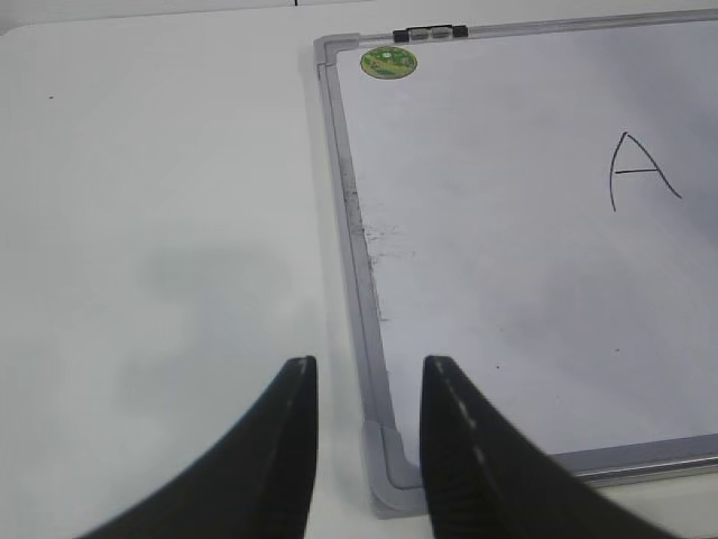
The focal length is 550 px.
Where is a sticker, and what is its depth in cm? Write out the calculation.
Position in the image: (385, 62)
Endpoints: (361, 62), (416, 62)
Span in pixels = 416 − 361 = 55 px
Physical span ≈ 5.3 cm
Depth = focal length × physical span / span in pixels = 550 × 5.3 / 55 = 53.0 cm
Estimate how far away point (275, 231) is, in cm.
40.9
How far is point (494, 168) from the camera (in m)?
0.442
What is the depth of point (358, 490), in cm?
29.6
